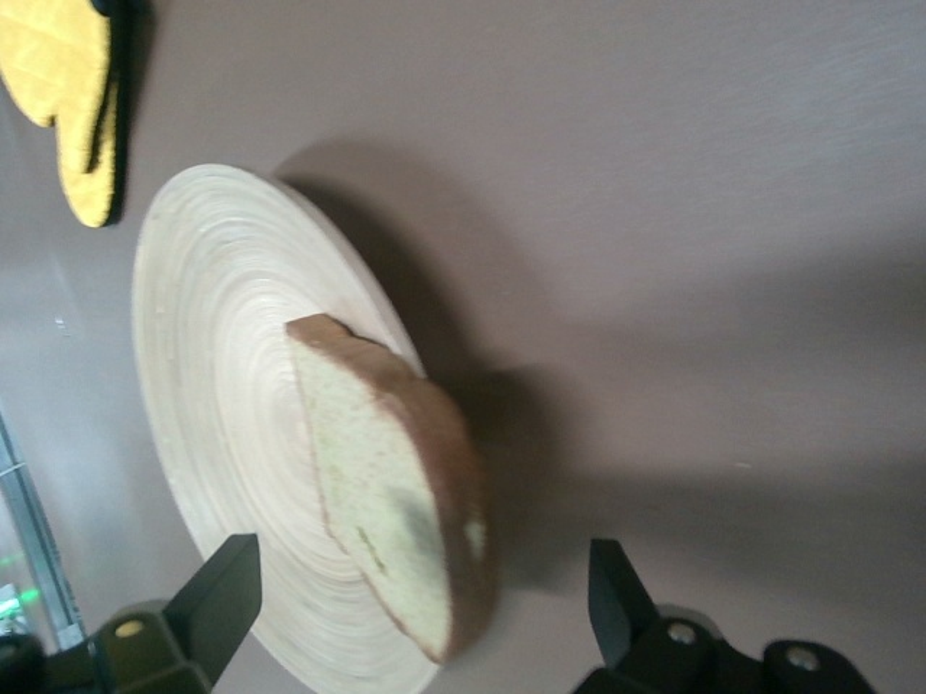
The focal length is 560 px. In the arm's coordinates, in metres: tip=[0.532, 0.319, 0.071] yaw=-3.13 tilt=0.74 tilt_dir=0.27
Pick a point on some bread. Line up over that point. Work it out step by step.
Bread: pixel (392, 482)
Going straight down, the gripper lands at: (445, 542)
Offset right in the image ~ -0.028 m
Offset up in the image ~ 0.008 m
Image right, in the arm's axes = (cos(yaw), sin(yaw)) = (cos(-3.13), sin(-3.13)) = (-1.000, -0.012)
Image up, in the arm's axes = (-sin(yaw), cos(yaw)) = (0.012, -1.000)
Move = offset right * image right + offset up * image up = -0.028 * (-1.000, -0.012) + 0.008 * (0.012, -1.000) = (0.028, -0.008) m
Goal = tip + move = (0.532, 0.319) + (0.028, -0.008) = (0.560, 0.311) m
Length of the move = sqrt(0.028**2 + (-0.008)**2) = 0.029 m
Lined up before the move (within 0.02 m)? 0.029 >= 0.02, so no
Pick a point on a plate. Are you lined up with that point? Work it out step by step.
Plate: pixel (216, 376)
Going straight down, the gripper lands at: (445, 542)
Offset right in the image ~ -0.258 m
Offset up in the image ~ -0.018 m (measured in the arm's xy plane; from this camera angle, the point appears above the landing spot)
Image right, in the arm's axes = (cos(yaw), sin(yaw)) = (cos(-3.13), sin(-3.13)) = (-1.000, -0.012)
Image up, in the arm's axes = (-sin(yaw), cos(yaw)) = (0.012, -1.000)
Move = offset right * image right + offset up * image up = -0.258 * (-1.000, -0.012) + (-0.018) * (0.012, -1.000) = (0.258, 0.021) m
Goal = tip + move = (0.532, 0.319) + (0.258, 0.021) = (0.790, 0.340) m
Length of the move = sqrt(0.258**2 + 0.021**2) = 0.259 m
Lined up (within 0.02 m)? 0.259 >= 0.02, so no
